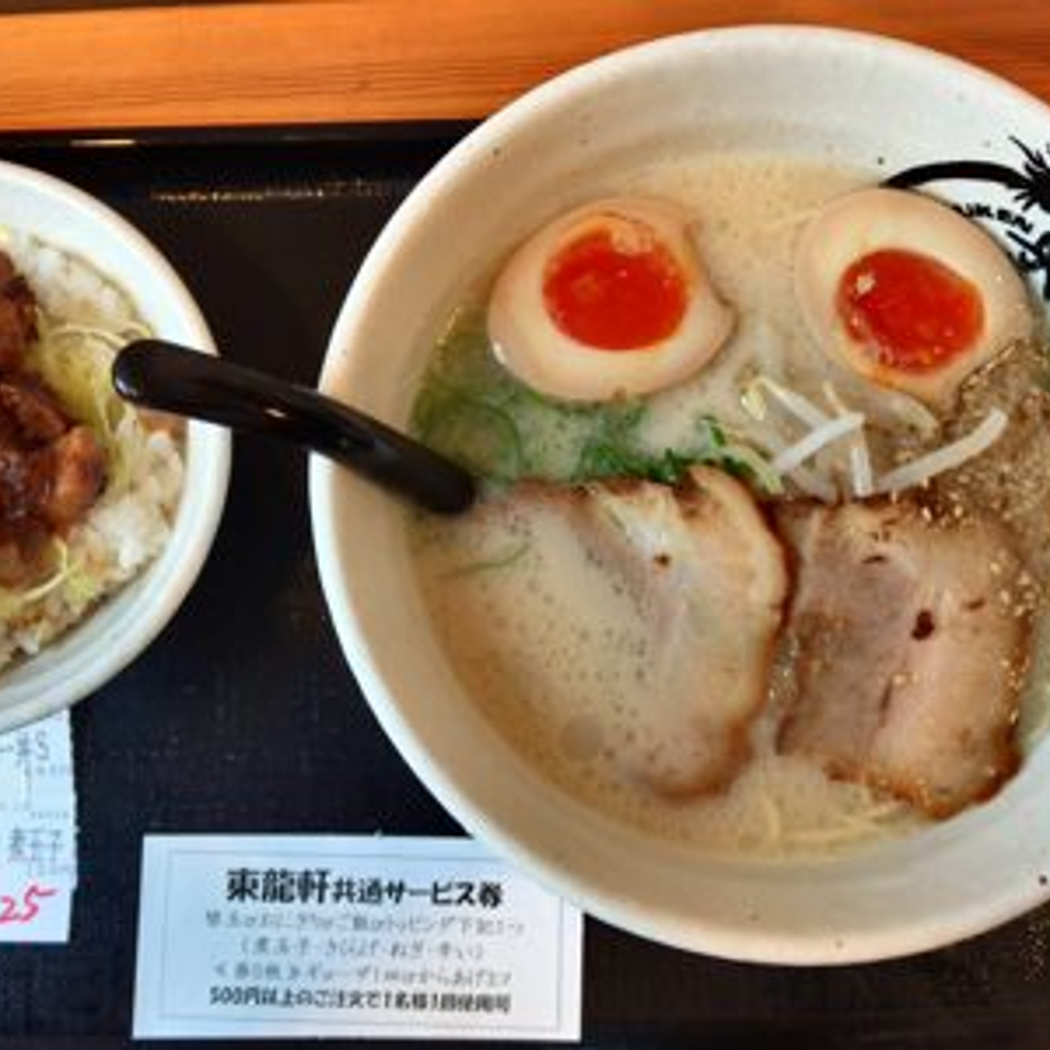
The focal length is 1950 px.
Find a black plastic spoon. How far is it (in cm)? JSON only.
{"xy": [288, 418], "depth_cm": 39.0}
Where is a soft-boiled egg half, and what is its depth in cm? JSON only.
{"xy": [607, 302], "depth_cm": 44.8}
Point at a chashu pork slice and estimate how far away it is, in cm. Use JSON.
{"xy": [691, 617], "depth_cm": 43.0}
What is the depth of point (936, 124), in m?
0.438
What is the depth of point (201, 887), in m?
0.464
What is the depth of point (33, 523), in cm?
47.0
